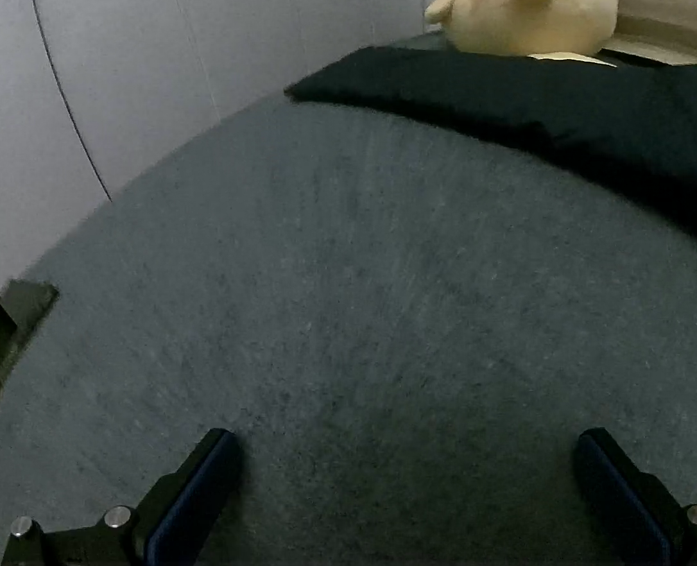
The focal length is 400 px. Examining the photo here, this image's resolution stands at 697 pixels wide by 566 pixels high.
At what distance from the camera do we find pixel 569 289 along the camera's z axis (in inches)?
4.52

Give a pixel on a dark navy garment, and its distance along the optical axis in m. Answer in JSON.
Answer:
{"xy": [629, 135], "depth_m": 0.144}

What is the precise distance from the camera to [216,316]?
126mm

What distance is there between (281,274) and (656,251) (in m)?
0.147

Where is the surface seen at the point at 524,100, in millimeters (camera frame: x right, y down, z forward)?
(94, -104, 186)

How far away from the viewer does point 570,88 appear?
7.06 inches

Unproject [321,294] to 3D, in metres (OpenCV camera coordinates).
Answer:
(-0.009, 0.004, 0.126)

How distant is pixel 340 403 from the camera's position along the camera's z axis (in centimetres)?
10.0

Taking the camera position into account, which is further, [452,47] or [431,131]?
[452,47]

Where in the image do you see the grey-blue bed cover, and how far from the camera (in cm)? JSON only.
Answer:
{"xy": [373, 296], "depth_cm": 12.3}

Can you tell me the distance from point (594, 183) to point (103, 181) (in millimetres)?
1042

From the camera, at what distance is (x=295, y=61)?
45.46 inches

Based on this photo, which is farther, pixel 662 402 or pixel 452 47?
pixel 452 47

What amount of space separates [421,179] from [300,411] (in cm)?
11.3

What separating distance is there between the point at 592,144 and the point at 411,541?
0.183 m

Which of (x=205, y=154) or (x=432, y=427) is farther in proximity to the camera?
(x=205, y=154)

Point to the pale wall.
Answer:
(147, 8)

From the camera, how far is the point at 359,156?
0.609ft

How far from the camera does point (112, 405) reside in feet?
0.351

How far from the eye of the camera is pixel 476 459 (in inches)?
3.38
